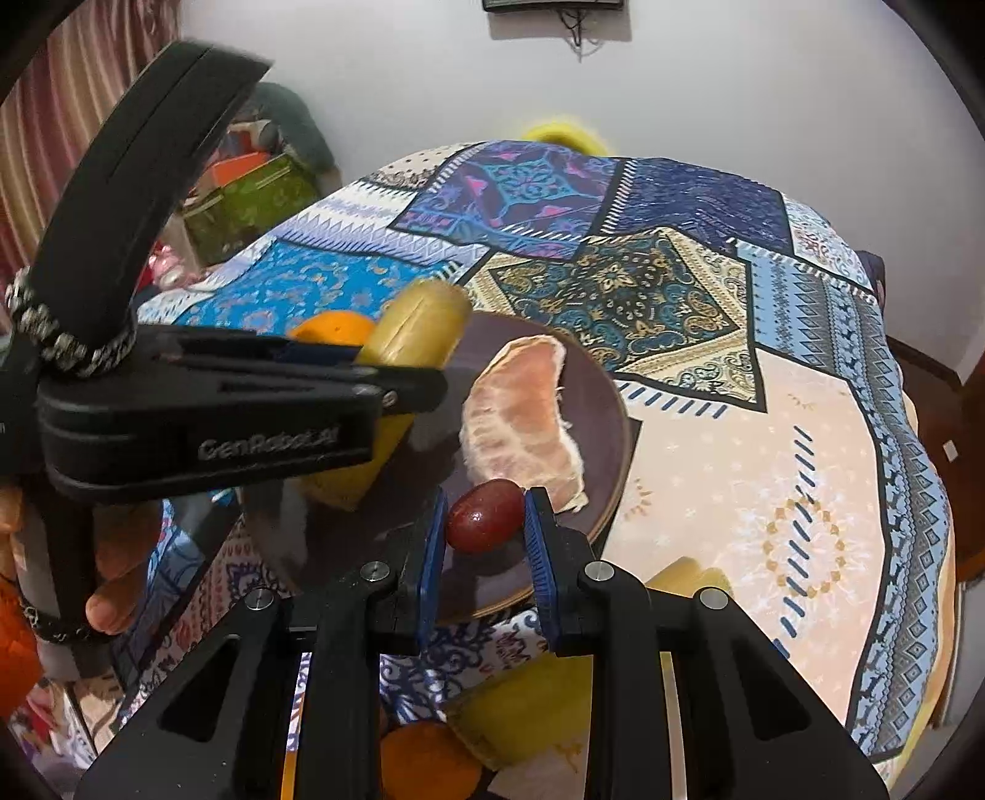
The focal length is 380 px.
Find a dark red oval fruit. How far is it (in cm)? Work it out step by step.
Location: (487, 515)
Edges: (468, 492), (502, 543)
Size in pixels = √((502 - 468)² + (543 - 492)²) = 61 px
True size ≈ 1.9 cm
Distance from the camera = focal length · true size / size in pixels = 380 · 1.9 / 61 = 11.8 cm
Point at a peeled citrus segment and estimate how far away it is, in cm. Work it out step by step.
Location: (514, 431)
Edges: (460, 438), (564, 421)
Size in pixels = √((564 - 460)² + (438 - 421)²) = 105 px
True size ≈ 4.6 cm
Distance from the camera = focal length · true size / size in pixels = 380 · 4.6 / 105 = 16.6 cm
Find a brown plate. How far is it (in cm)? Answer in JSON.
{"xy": [313, 543], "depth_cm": 14.9}
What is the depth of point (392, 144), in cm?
109.4
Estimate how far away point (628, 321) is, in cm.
24.3
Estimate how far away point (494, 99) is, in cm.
88.8
